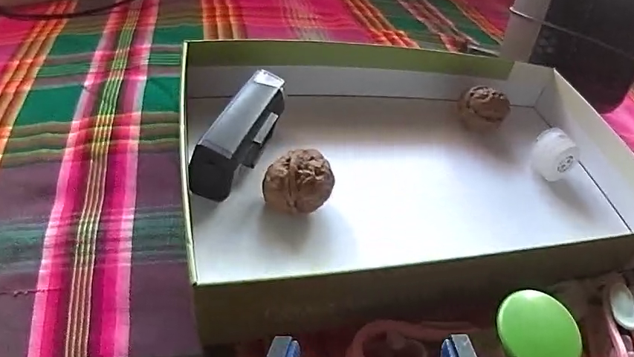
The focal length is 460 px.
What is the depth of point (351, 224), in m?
0.193
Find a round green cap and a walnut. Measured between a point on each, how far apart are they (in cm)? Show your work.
Round green cap: pixel (537, 331), depth ≈ 14.1 cm
Walnut: pixel (297, 184), depth ≈ 17.3 cm
Offset in the image plane ≈ 9.7 cm
Depth offset = 17.3 - 14.1 = 3.2 cm
Total distance = sqrt(offset in the image plane^2 + depth offset^2) = sqrt(9.7^2 + 3.2^2) = 10.2 cm
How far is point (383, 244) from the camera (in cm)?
19.0
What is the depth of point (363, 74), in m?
0.250
